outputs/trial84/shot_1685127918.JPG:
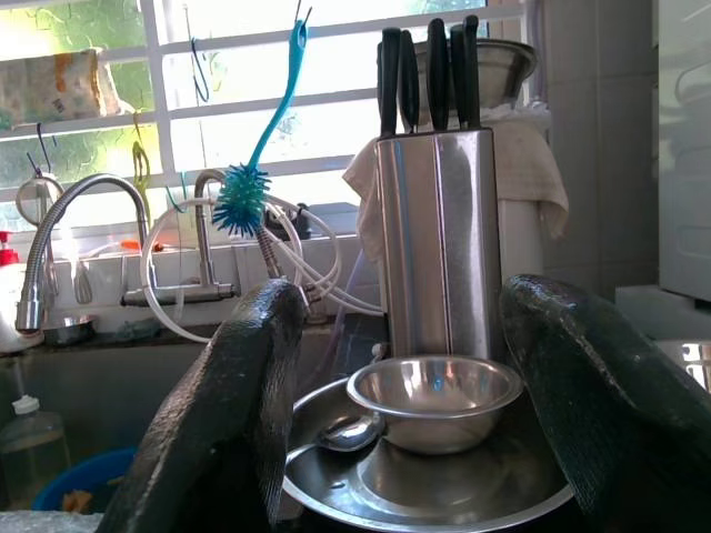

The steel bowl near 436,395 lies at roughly 33.5 cm from the camera.
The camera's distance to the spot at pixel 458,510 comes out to 24.8 cm.
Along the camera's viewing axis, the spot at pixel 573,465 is 7.3 cm out.
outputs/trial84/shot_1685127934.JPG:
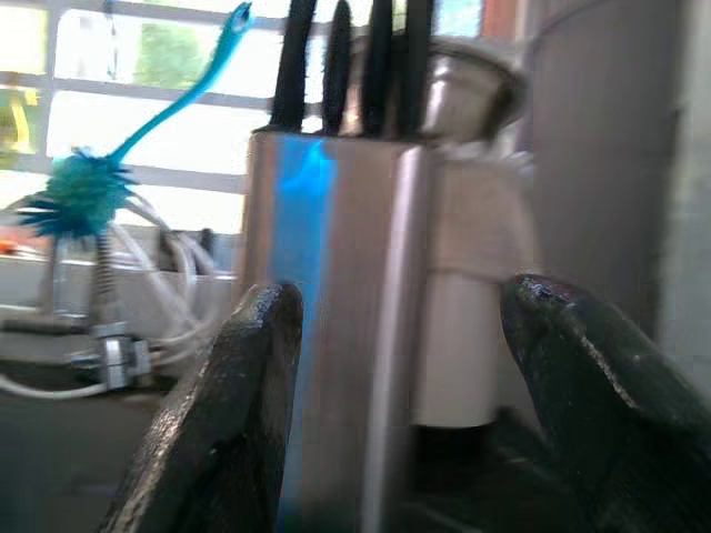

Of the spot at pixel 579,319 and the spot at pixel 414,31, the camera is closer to the spot at pixel 579,319.
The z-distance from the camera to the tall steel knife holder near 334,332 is 22.5 cm.
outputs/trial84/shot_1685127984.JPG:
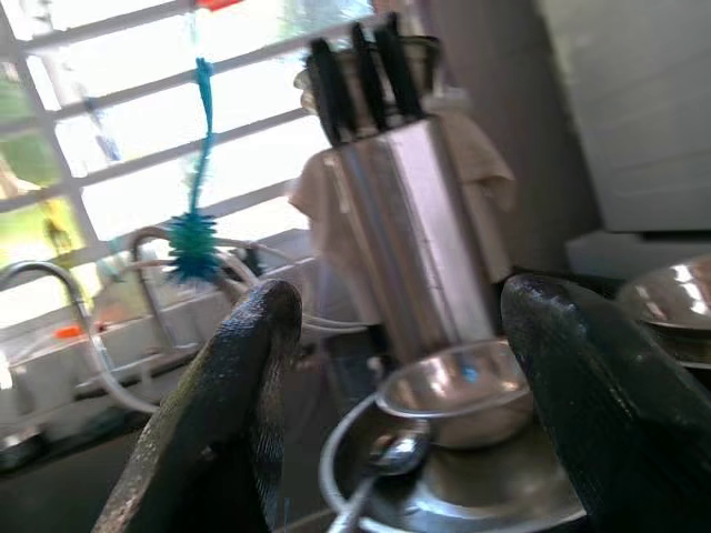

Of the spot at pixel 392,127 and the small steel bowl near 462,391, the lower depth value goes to the small steel bowl near 462,391.
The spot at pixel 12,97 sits 65.1 cm from the camera.
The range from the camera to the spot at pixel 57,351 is 62.2 cm.
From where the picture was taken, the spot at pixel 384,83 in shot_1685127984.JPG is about 43.3 cm away.
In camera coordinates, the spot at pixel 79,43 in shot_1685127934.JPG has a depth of 55.7 cm.
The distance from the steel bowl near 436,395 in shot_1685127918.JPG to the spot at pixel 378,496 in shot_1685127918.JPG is 9.3 cm.
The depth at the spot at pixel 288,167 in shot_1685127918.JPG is 72.5 cm.
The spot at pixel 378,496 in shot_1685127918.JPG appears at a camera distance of 26.6 cm.
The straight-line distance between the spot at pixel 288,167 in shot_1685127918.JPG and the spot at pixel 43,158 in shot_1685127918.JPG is 41.0 cm.
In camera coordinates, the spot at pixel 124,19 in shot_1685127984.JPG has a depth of 65.9 cm.
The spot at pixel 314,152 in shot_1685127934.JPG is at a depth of 23.0 cm.
